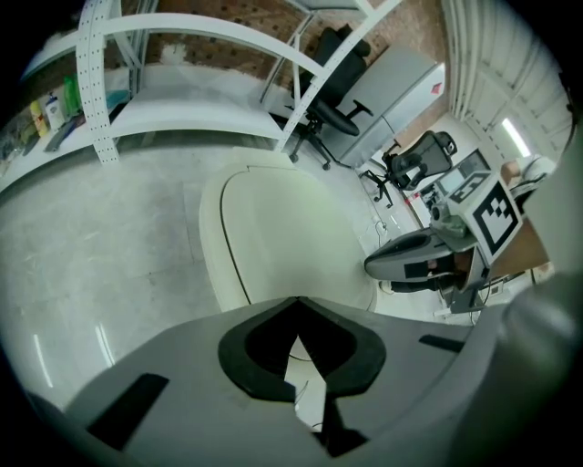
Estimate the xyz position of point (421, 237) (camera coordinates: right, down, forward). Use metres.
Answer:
(0.169, 0.007, 0.143)

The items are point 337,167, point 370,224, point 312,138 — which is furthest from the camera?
point 337,167

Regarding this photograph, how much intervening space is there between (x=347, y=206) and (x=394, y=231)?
0.921 meters

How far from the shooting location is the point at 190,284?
37.8cm

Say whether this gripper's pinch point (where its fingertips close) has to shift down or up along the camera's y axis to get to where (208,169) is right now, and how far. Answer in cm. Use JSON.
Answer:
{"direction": "up", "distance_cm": 37.2}

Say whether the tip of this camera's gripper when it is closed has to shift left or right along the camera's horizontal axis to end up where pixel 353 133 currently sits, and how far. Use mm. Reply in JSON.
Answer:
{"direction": "right", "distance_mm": 459}

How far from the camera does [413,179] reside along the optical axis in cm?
123.6

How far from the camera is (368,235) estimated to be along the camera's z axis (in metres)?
1.117

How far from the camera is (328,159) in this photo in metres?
1.146

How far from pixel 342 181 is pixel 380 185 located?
75.9 centimetres

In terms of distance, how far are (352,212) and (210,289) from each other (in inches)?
44.55

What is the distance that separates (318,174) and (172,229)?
1.074 meters

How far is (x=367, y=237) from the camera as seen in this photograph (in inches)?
43.21

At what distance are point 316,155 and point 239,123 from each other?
0.898m

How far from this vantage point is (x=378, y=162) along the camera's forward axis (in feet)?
7.971

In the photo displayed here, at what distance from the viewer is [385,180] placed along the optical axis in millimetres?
1556

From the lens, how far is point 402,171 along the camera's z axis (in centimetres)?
122.1

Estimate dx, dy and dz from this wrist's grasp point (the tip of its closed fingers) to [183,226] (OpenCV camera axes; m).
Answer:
(-0.422, -0.073, 0.326)

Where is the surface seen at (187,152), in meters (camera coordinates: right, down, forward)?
(-0.567, -0.423, 0.564)

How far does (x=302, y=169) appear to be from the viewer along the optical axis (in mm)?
1029

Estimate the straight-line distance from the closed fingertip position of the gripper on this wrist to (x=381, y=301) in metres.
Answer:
1.131

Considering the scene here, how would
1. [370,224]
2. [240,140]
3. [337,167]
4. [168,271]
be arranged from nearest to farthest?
[168,271] < [240,140] < [370,224] < [337,167]

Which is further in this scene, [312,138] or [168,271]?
[312,138]

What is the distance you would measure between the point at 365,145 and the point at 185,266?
5.819 ft

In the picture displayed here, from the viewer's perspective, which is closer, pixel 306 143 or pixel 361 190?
pixel 306 143

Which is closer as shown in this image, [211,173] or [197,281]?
[197,281]

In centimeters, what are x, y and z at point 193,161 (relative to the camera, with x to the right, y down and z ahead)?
(-51.0, -35.8, 56.6)
